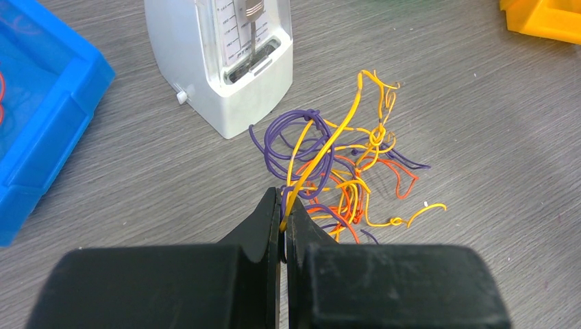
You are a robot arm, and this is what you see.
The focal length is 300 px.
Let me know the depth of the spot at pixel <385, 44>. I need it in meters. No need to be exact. 0.33 metres
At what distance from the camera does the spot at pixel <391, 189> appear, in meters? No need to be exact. 0.29 metres
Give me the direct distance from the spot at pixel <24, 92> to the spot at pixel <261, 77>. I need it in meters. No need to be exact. 0.21 metres
